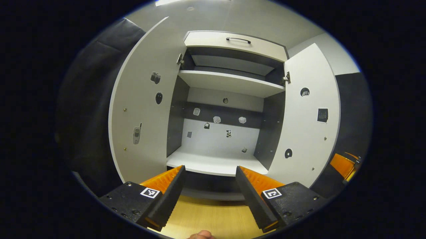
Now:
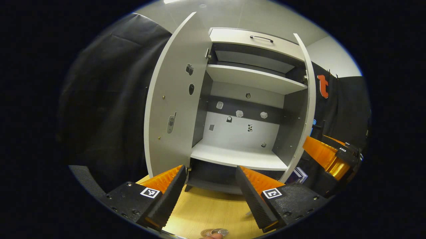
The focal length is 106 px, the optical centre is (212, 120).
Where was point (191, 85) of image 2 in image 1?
[159, 93]
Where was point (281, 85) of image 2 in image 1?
[259, 88]
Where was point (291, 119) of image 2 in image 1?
[271, 124]
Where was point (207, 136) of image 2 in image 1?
[185, 143]
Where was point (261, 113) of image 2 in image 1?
[240, 118]
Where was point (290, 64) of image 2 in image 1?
[269, 66]
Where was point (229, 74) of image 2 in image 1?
[203, 79]
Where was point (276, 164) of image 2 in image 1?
[258, 169]
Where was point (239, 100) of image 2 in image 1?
[216, 105]
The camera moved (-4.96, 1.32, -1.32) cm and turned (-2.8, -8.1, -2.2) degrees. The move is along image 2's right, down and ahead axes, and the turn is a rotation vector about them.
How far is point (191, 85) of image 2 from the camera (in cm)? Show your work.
Same point in image 1: (159, 93)
Lens distortion: too large to triangulate
Depth by eye ≈ 31.3 cm
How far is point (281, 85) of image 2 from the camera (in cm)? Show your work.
Same point in image 1: (259, 88)
Lens distortion: too large to triangulate
Depth by eye ≈ 43.2 cm
